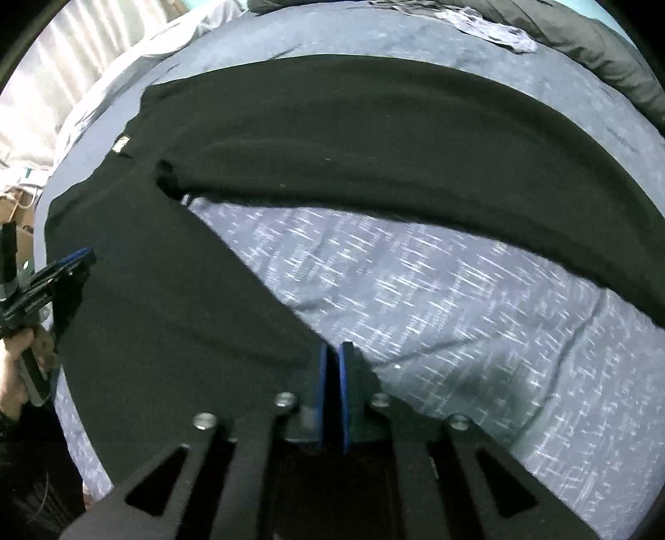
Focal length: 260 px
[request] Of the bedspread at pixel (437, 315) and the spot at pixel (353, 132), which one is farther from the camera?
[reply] the spot at pixel (353, 132)
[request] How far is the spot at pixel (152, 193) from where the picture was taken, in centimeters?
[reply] roughly 18.2 centimeters
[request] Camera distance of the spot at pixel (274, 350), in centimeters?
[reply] roughly 12.2 centimeters
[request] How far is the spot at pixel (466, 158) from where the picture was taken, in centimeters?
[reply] roughly 12.6 centimeters
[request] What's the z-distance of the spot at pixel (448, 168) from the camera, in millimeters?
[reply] roughly 126 millimeters
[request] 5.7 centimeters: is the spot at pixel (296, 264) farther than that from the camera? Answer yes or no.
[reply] yes
